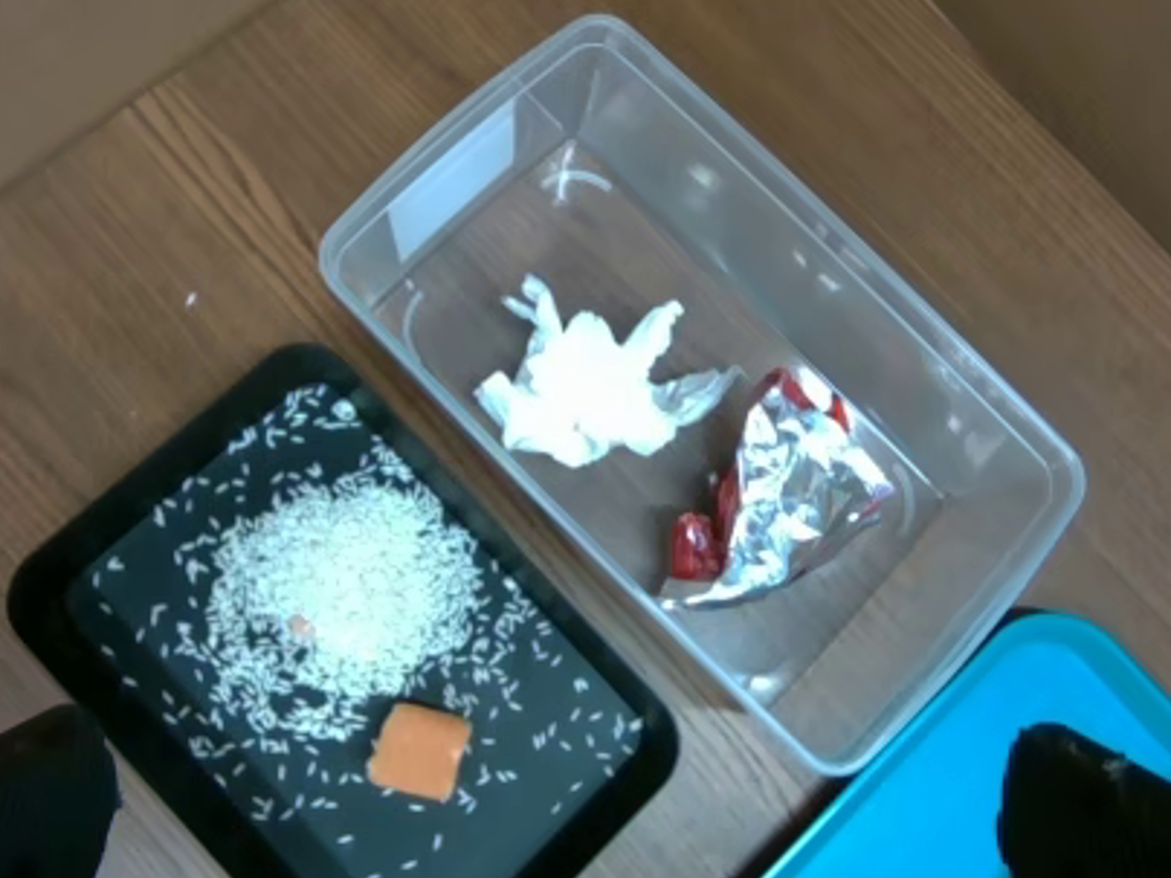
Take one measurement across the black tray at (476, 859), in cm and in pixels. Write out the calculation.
Actual span ≈ 19.9 cm
Edges: (185, 824), (507, 536)
Span in the image = √((507 - 185)² + (824 - 536)²) = 432 px
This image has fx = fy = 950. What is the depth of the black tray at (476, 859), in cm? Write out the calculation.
Distance from the camera = focal length · actual span / span in the image = 950 · 19.9 / 432 = 43.8 cm
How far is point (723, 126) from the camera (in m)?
0.43
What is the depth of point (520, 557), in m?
0.47
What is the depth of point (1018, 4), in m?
0.53
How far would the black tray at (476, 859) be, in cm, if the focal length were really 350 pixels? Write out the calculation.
Distance from the camera = focal length · actual span / span in the image = 350 · 19.9 / 432 = 16.1 cm
